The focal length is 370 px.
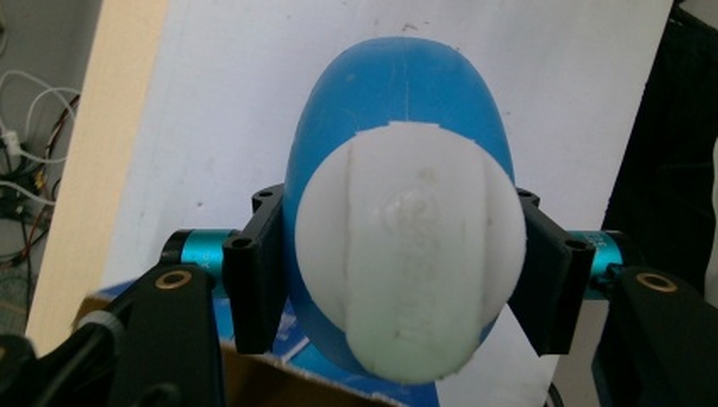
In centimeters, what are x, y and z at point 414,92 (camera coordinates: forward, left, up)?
(8.0, -1.2, 2.4)

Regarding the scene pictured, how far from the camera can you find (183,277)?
7.1 centimetres

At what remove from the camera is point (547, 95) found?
36.9 centimetres

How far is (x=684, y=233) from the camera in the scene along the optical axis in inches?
17.45

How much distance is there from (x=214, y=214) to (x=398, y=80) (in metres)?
0.36

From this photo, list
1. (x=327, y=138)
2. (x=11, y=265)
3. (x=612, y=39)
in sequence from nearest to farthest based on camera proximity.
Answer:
(x=327, y=138) → (x=612, y=39) → (x=11, y=265)

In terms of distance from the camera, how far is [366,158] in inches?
2.49

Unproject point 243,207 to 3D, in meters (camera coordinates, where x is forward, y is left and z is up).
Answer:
(0.397, 0.125, -0.004)

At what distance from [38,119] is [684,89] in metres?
1.51

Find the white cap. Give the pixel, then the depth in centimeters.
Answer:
[407, 255], 5.9 centimeters

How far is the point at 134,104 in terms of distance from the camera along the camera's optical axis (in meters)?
0.42

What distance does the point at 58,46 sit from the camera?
108.8 cm

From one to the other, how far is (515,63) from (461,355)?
0.38 m

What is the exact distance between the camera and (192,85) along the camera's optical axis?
0.40m

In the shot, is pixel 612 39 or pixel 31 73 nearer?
pixel 612 39

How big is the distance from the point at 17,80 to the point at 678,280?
1544 millimetres

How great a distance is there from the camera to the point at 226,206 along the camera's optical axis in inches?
15.70

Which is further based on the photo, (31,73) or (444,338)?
(31,73)
